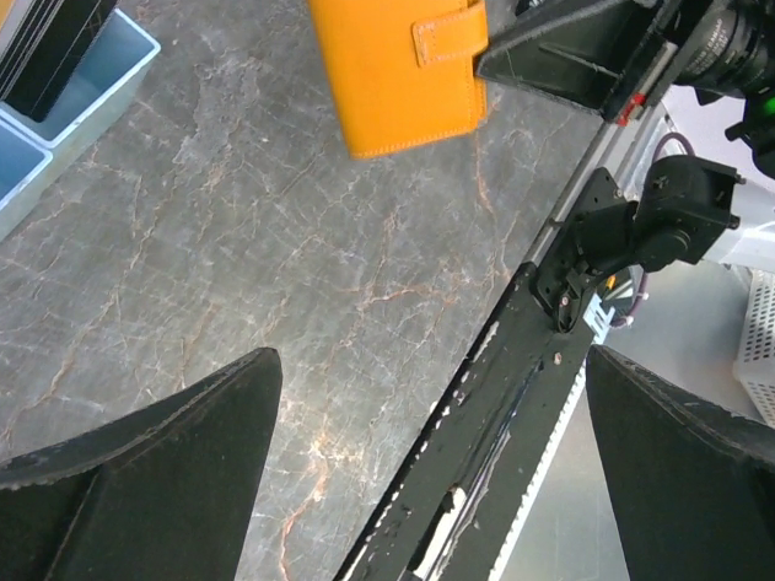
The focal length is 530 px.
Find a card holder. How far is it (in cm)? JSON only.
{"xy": [401, 37], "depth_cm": 24.8}
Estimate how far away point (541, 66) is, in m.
0.280
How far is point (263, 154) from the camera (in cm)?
34.9
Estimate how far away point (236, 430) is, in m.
0.115
